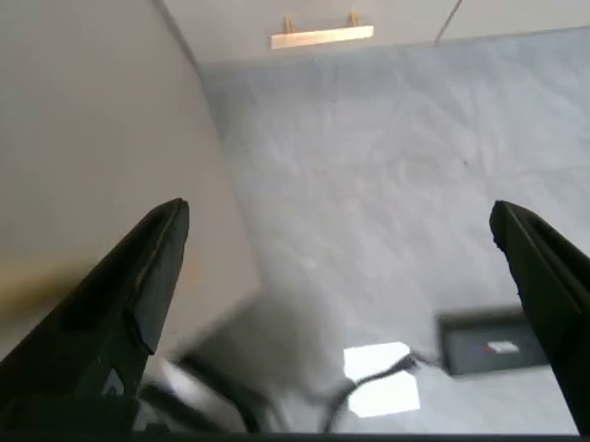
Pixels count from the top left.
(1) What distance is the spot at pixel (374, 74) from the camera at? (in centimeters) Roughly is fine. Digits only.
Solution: 79
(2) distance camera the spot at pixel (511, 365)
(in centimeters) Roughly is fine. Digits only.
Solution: 73
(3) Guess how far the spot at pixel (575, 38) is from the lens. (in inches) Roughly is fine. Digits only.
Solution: 31
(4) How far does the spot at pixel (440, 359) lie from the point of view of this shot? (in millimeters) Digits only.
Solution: 751
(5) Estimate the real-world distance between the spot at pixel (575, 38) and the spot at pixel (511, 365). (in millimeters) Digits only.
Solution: 669
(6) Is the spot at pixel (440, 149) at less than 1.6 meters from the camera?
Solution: yes
